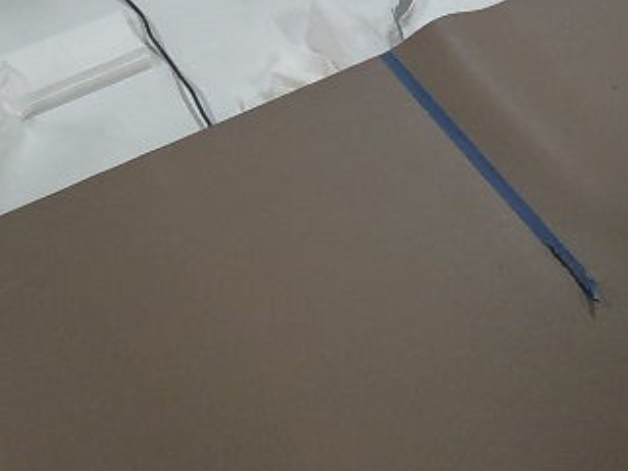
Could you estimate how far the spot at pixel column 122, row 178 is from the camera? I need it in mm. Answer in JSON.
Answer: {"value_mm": 612}
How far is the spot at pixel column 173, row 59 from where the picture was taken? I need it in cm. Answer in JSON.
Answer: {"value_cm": 82.5}
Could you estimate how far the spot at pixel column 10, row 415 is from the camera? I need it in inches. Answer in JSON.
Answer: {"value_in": 20.4}
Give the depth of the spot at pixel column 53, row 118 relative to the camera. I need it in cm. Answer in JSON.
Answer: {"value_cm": 78.9}
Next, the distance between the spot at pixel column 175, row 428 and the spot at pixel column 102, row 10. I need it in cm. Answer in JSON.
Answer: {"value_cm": 50.0}
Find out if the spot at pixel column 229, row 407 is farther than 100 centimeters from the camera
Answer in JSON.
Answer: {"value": false}
